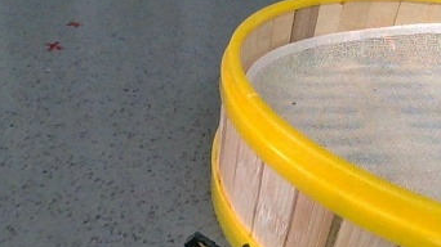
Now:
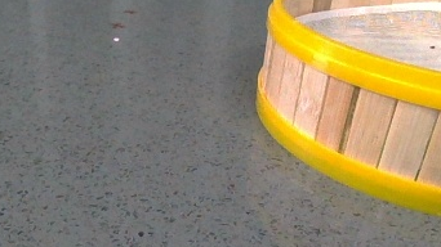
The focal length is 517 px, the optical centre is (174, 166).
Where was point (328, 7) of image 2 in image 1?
[311, 33]
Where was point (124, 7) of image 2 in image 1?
[70, 16]
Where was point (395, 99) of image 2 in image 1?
[395, 245]
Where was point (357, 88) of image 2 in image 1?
[339, 217]
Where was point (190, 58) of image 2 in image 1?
[136, 97]
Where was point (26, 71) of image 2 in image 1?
out of view
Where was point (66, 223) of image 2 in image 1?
out of view
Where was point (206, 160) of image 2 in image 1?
out of view
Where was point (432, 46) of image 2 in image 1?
out of view
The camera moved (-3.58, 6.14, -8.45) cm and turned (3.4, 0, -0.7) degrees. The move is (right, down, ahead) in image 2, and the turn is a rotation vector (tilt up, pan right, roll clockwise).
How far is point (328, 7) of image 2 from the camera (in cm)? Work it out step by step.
Same point in image 1: (311, 33)
Lens distortion: small
Corrected for the turn = (311, 33) rotated by (-3.4, 0, 0.7) degrees = (311, 67)
Parallax in y = 67 - 7 = 60 px
Pixels from centre = 67 - 166 = -99 px
Depth = (focal length × move down - pixels from centre × move ahead) / parallax = (517 × 6.14 - (-99) × (-8.45)) / 60 = (3174.38 - 836.55) / 60 = 2337.83 / 60 = 39.0 cm
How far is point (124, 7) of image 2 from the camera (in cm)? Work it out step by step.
Same point in image 1: (70, 16)
Lens distortion: small
Corrected for the turn = (70, 16) rotated by (-3.4, 0, 0.7) degrees = (73, 48)
Parallax in x = 73 - 124 = -51 px
Pixels from centre = 73 - 174 = -101 px
Depth = (focal length × move right - pixels from centre × move ahead) / parallax = (517 × (-3.58) - (-101) × (-8.45)) / (-51) = (-1850.86 - 853.45) / (-51) = -2704.31 / (-51) = 53.0 cm
